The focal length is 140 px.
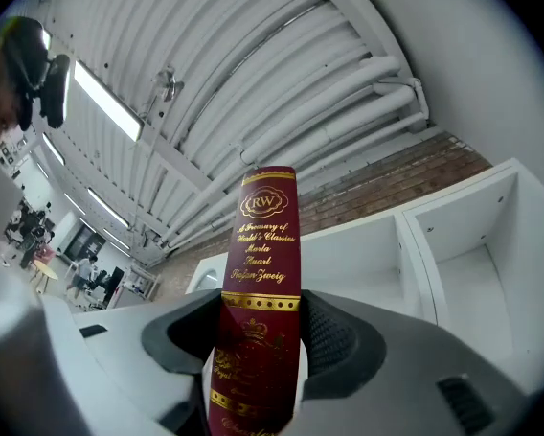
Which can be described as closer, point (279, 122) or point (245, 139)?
point (279, 122)

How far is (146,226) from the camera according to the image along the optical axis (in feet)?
9.73

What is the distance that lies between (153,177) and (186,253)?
130.4cm

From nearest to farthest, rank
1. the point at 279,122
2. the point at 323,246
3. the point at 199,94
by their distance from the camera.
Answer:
1. the point at 323,246
2. the point at 279,122
3. the point at 199,94

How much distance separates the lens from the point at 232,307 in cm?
7.9

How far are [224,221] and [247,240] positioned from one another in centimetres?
139.9

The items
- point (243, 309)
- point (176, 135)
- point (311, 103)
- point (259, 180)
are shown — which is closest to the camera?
point (243, 309)

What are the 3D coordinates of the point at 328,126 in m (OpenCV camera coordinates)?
(0.295, -0.466, 0.652)

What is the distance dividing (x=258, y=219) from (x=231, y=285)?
0.156ft

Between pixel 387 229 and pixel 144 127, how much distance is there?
1.90 metres

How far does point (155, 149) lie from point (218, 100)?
79.0 centimetres

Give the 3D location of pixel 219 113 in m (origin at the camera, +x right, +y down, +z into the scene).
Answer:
(-0.426, -0.879, 1.018)

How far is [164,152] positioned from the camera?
118.1 centimetres

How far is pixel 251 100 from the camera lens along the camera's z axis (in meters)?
0.93

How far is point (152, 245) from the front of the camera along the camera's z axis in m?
2.94

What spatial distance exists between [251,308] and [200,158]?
5.420ft

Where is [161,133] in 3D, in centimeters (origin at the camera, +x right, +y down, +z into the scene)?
(-116.5, -91.2, 117.5)

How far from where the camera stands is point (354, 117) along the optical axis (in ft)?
1.89

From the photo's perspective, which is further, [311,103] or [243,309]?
[311,103]

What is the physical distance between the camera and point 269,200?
0.350 feet

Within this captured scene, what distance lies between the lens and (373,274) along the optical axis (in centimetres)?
35.6

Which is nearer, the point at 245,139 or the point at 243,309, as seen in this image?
the point at 243,309

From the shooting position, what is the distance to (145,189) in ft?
6.26
